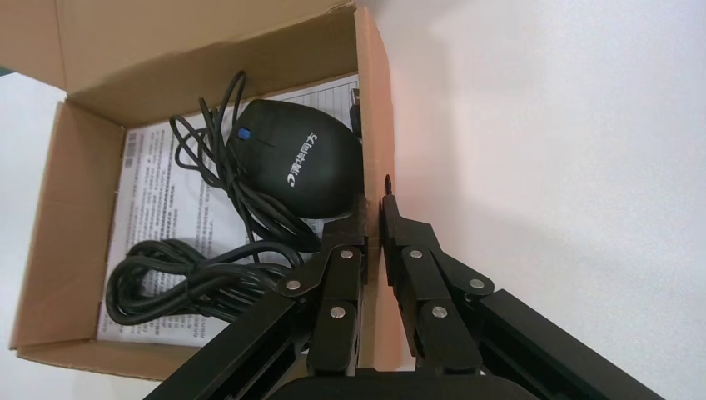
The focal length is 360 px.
Prompt: Could you tell me how far apart the point at (405, 60) and the mouse seen at (304, 163) really are?
Response: Just about 8.4 centimeters.

Prompt: Could you tell me how far apart the point at (539, 349) and the point at (424, 203) really are?
Response: Just about 11.7 centimeters.

Prompt: Could you tell me how far apart the point at (481, 97) and the point at (289, 133) really are?
Response: Just about 10.0 centimeters.

Prompt: Could you tell me how far apart the point at (552, 237) and the point at (304, 157) really are?
Response: Just about 12.3 centimeters.

Prompt: distance camera the point at (304, 157)
Response: I'd say 18.1 centimeters.

Prompt: How far back from the lens is the mouse seen at (304, 163)?
Response: Around 18.1 centimeters.

Prompt: Between the point at (405, 60) and the point at (539, 349), which is at greater depth?
Response: The farther one is the point at (405, 60).

